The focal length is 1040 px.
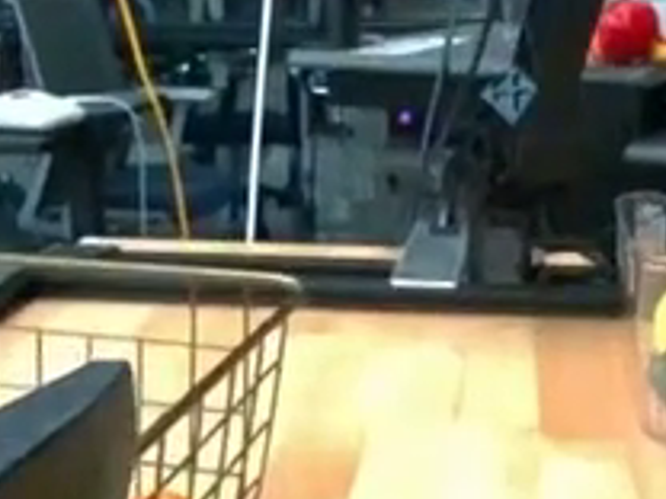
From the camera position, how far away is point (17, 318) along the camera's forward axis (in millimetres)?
801

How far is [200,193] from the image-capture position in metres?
3.376

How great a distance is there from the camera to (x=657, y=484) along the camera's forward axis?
53.6 centimetres

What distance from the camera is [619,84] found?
1050mm

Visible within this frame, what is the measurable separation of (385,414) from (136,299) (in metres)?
0.291

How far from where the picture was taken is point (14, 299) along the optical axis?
2.755 ft

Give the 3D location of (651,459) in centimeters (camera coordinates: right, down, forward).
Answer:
(17.6, 11.6, 56.4)

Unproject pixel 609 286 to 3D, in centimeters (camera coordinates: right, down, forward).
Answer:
(21.9, 2.9, 80.5)

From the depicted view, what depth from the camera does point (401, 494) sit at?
532 mm

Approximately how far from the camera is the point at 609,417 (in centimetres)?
61.5

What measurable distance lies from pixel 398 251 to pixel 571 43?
0.896 feet

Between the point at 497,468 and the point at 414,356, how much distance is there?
0.165 meters

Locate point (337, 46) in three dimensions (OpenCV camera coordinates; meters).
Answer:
(0.008, -0.263, 1.341)

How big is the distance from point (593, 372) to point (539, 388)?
0.047 metres

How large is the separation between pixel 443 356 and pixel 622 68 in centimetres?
53.2

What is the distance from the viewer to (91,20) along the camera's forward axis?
104.94 inches

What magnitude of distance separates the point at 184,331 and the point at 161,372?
79 millimetres

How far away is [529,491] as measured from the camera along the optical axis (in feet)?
1.746
